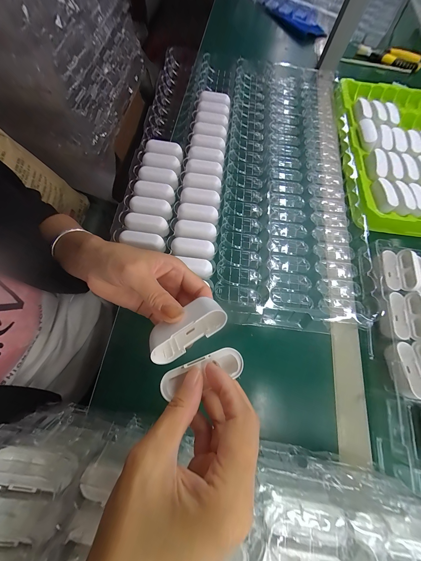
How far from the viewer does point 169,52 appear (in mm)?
455

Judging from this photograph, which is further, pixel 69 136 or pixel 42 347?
pixel 69 136

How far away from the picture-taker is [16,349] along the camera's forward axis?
219mm

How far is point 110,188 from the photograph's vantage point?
961 mm

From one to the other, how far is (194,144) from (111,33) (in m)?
0.741

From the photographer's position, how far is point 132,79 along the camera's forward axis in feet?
2.856

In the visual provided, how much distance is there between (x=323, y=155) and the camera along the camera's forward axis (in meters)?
0.423

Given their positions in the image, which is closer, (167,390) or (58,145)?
(167,390)

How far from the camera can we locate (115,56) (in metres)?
0.762

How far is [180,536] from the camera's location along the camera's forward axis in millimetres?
96

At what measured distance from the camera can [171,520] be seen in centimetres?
10.0

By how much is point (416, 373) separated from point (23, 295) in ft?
1.553

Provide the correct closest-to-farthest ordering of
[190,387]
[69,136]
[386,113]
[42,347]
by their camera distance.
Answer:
[190,387] → [42,347] → [386,113] → [69,136]

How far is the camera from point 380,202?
358mm

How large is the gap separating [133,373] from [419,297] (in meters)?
0.408

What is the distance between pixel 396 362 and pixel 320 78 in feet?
2.108

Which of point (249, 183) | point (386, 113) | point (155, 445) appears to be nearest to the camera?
point (155, 445)

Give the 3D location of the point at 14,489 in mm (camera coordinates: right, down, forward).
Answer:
(-152, 162, 163)

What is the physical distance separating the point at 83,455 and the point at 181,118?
54.8 cm

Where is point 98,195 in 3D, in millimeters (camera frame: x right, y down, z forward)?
(-516, -391, 967)

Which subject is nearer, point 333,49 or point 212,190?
point 212,190

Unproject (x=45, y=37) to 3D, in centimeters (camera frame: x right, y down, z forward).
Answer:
(-38.8, -57.4, 49.7)

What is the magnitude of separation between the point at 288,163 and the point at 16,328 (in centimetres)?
48.5
